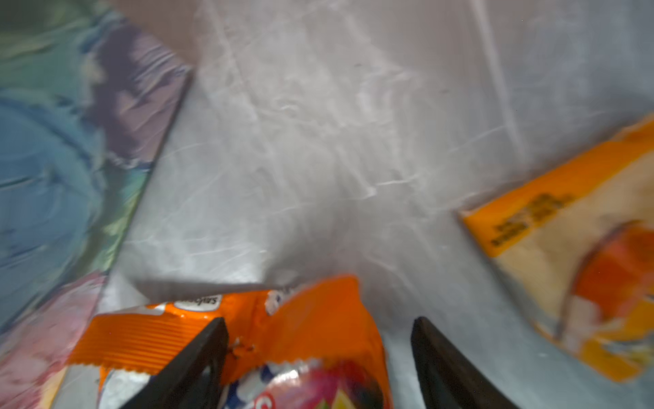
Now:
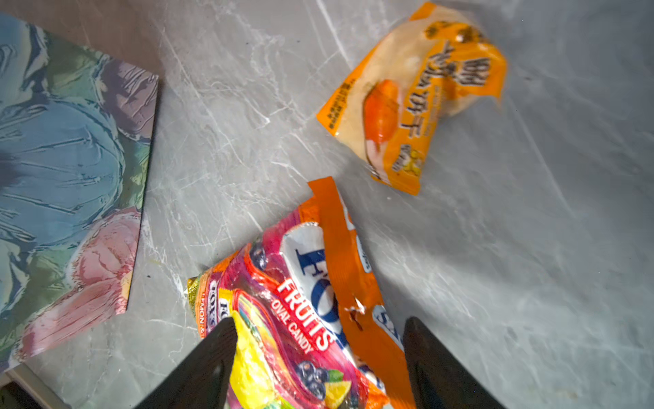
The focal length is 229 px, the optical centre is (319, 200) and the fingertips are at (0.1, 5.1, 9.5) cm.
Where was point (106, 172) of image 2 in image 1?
[62, 231]
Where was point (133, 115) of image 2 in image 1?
[136, 128]
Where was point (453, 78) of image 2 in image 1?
out of view
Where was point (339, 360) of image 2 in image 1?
out of view
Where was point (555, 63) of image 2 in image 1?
out of view
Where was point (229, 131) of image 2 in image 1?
[301, 189]
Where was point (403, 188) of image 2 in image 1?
[597, 367]
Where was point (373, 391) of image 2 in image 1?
out of view
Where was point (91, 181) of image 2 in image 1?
[25, 256]
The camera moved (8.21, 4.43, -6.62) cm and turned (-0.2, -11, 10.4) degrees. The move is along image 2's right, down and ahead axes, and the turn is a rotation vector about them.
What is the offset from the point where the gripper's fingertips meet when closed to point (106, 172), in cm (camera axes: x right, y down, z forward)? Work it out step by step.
Same point in image 1: (62, 231)
Lens distortion: small
Corrected for the turn = (62, 231) rotated by (0.2, 11, -10.4) degrees = (152, 260)
Disparity in y = 260 - 172 = 88 px
Pixels from centre = 260 - 200 = 60 px
Depth = (focal length × move down - pixels from centre × move ahead) / disparity = (229 × 4.43 - 60 × (-6.62)) / 88 = (1014.47 - (-397.2)) / 88 = 1411.67 / 88 = 16.0 cm
Right of the camera ≈ -14.9 cm
Down from the camera ≈ -1.8 cm
Offset = (right, down, depth) - fingertips = (-14.9, -1.8, 16.0) - (0.1, 5.1, 9.5) = (-15.0, -6.9, 6.5) cm
Would the fingertips close on that exact spot? no
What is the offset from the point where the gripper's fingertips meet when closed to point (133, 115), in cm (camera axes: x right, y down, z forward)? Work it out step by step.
Same point in image 1: (136, 128)
Lens distortion: small
Corrected for the turn = (136, 128) rotated by (0.2, 11, -10.4) degrees = (191, 162)
Disparity in x = 191 - 133 = 58 px
Pixels from centre = 191 - 319 = -128 px
Depth = (focal length × move right - pixels from centre × move ahead) / disparity = (229 × 8.21 - (-128) × (-6.62)) / 58 = (1880.09 - 847.36) / 58 = 1032.73 / 58 = 17.8 cm
Right of the camera ≈ -14.5 cm
Down from the camera ≈ -6.1 cm
Offset = (right, down, depth) - fingertips = (-14.5, -6.1, 17.8) - (0.1, 5.1, 9.5) = (-14.6, -11.2, 8.3) cm
Would the fingertips close on that exact spot? no
